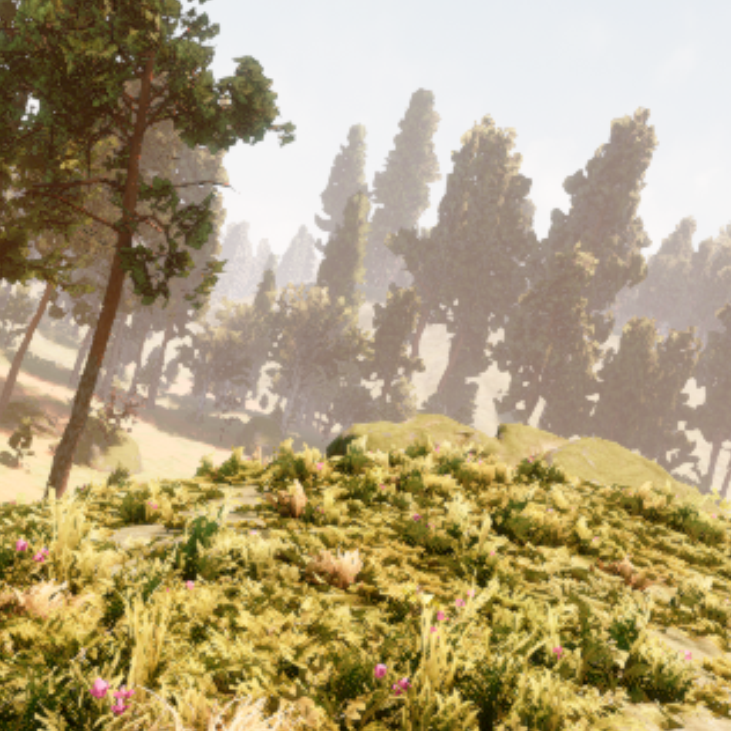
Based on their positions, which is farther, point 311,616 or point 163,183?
point 163,183

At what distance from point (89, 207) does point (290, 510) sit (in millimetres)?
65397

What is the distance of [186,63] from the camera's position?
2634 cm

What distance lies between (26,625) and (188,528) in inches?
71.1

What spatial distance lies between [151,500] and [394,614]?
4.01 meters

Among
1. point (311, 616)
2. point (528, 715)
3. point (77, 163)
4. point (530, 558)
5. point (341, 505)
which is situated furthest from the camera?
point (77, 163)

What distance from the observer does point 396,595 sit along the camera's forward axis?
4.42 meters

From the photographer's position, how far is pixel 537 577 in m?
5.83

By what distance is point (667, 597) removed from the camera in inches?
255

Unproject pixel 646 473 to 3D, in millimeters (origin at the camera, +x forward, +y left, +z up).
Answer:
(16166, -5917, -2393)

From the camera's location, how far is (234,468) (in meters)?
10.4

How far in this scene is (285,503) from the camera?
7457 mm

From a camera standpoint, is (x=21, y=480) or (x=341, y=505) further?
(x=21, y=480)

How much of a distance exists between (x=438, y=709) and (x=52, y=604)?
171cm

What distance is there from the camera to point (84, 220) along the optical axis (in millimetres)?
39772

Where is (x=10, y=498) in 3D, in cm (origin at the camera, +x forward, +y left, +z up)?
(3799, 1924, -730)

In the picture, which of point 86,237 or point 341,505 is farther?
point 86,237

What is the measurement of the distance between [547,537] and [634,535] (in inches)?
60.6

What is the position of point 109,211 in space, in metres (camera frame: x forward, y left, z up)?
(64.15, 22.35, 13.00)

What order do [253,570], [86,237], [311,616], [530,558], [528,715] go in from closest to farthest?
[528,715], [311,616], [253,570], [530,558], [86,237]

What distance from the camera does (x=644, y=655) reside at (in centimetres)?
398

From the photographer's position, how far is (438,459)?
1118 centimetres

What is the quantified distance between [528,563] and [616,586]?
0.71m
